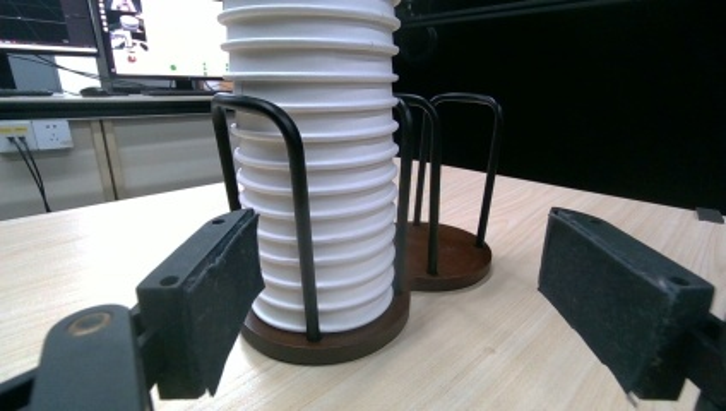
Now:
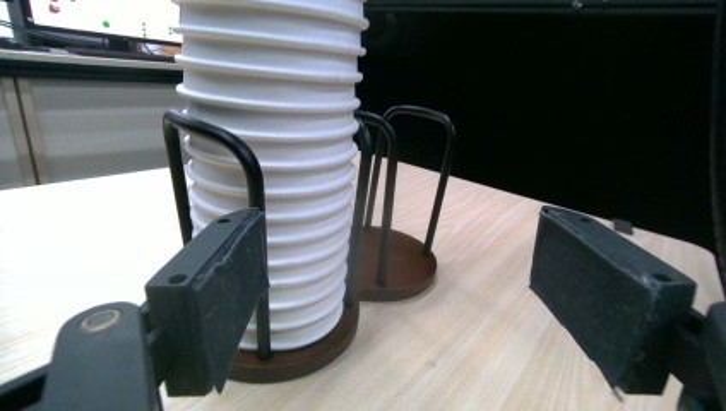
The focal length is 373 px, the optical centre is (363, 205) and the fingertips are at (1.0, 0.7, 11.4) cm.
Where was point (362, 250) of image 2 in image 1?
[410, 243]
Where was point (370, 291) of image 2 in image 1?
[421, 280]
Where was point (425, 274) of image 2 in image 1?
[479, 264]
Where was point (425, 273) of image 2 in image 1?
[479, 262]
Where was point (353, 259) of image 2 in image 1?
[401, 250]
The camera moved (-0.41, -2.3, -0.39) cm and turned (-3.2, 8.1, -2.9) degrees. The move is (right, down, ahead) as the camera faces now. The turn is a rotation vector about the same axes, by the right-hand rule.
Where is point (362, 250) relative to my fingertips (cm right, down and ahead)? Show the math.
In image 1: (410, 243)
Lens distortion: small
With the camera's turn undone = (410, 243) rotated by (3.2, -8.1, 2.9) degrees = (356, 223)
Disparity in y = 223 − 250 = -27 px
Pixels from centre = 223 − 205 = 18 px
Depth = (focal length × move down − pixels from centre × move ahead) ÷ disparity = (373 × (-2.3) − 18 × (-0.39)) ÷ (-27) = (-857.9 − (-7.02)) ÷ (-27) = -850.88 ÷ (-27) = 31.5 cm
Right of the camera = (x − centre x) × depth ÷ focal length = (362 − 363) × 31.5 ÷ 373 = -0.1 cm
Down from the camera = (y − centre y) × depth ÷ focal length = (250 − 205) × 31.5 ÷ 373 = 3.8 cm
From the fingertips = (right, down, depth) − fingertips = (-0.1, 3.8, 31.5) − (1.0, 0.7, 11.4) = (-1.1, 3.1, 20.1) cm
If I closed now, would that point be between the fingertips? no
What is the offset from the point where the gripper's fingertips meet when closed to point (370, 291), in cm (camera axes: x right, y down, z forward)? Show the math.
In image 1: (421, 280)
Lens distortion: small
With the camera's turn undone = (421, 280) rotated by (3.2, -8.1, 2.9) degrees = (364, 259)
Disparity in y = 259 − 291 = -32 px
Pixels from centre = 259 − 205 = 54 px
Depth = (focal length × move down − pixels from centre × move ahead) ÷ disparity = (373 × (-2.3) − 54 × (-0.39)) ÷ (-32) = (-857.9 − (-21.06)) ÷ (-32) = -836.84 ÷ (-32) = 26.2 cm
Right of the camera = (x − centre x) × depth ÷ focal length = (370 − 363) × 26.2 ÷ 373 = 0.5 cm
Down from the camera = (y − centre y) × depth ÷ focal length = (291 − 205) × 26.2 ÷ 373 = 6.0 cm
From the fingertips = (right, down, depth) − fingertips = (0.5, 6.0, 26.2) − (1.0, 0.7, 11.4) = (-0.5, 5.3, 14.8) cm
If I closed now, would that point be between the fingertips? no
